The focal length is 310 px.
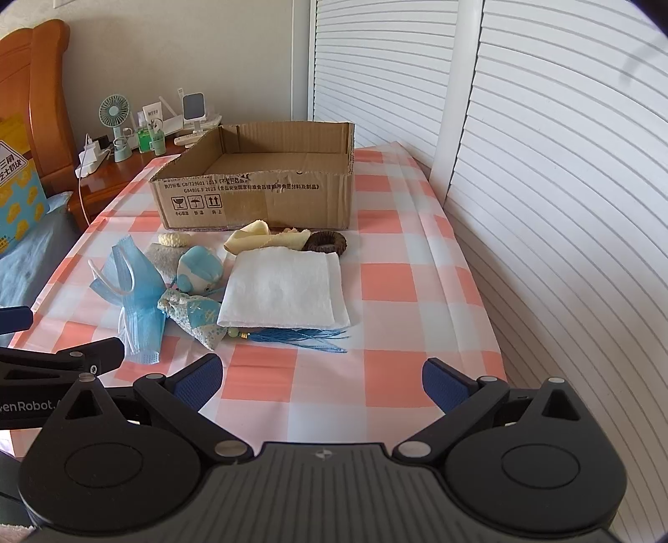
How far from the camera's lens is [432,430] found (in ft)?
0.204

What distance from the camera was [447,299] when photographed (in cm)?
30.4

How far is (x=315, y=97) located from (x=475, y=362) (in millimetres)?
1061

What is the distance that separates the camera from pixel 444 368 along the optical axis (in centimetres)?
11.5

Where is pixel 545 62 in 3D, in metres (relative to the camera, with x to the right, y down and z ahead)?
(0.267, -0.270, 0.227)

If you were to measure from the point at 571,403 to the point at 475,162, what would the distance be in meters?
0.444

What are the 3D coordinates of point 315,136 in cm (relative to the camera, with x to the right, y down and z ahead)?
(-1.6, -27.5, 52.6)

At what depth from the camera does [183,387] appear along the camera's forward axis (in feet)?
0.314

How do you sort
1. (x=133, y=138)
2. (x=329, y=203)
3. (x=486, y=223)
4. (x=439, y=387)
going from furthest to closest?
(x=133, y=138) → (x=486, y=223) → (x=329, y=203) → (x=439, y=387)

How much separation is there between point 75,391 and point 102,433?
26 mm

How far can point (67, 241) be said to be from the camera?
0.607m

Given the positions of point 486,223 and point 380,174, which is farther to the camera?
point 380,174

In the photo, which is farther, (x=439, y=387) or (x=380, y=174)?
(x=380, y=174)

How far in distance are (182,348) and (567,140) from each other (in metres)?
0.472

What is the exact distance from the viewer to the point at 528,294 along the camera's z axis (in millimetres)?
381

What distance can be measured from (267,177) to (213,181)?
6.7cm

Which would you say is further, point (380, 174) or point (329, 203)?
point (380, 174)

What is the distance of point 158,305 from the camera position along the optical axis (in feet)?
0.867

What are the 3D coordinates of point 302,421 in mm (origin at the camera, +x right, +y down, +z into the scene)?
(-15, 98, 213)

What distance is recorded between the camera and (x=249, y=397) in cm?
22.6

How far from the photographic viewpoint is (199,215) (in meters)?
0.371

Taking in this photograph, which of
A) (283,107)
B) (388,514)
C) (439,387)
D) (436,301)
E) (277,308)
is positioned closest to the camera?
(388,514)

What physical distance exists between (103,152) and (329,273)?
870mm
